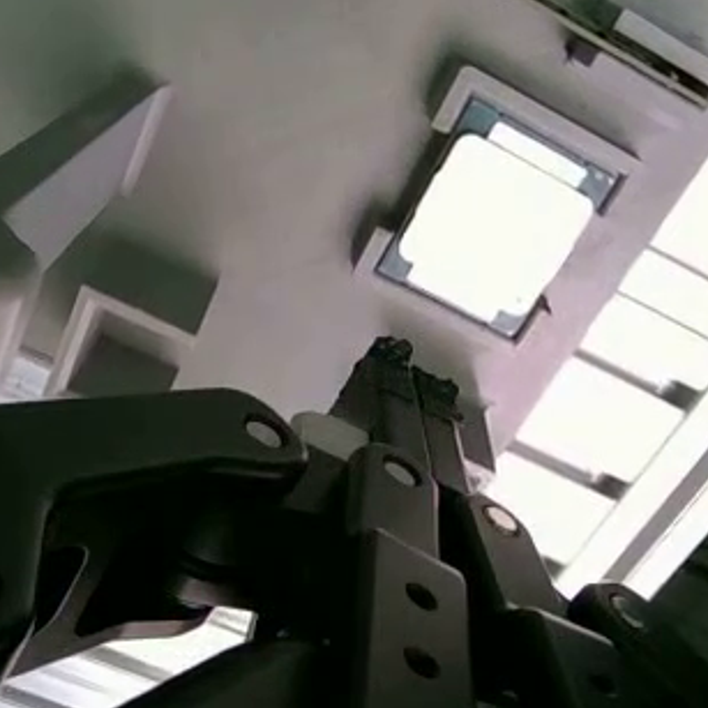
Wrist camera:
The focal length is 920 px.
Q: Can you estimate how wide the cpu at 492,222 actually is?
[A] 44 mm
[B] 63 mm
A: [A] 44 mm
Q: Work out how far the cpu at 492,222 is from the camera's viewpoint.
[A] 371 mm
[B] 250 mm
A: [B] 250 mm
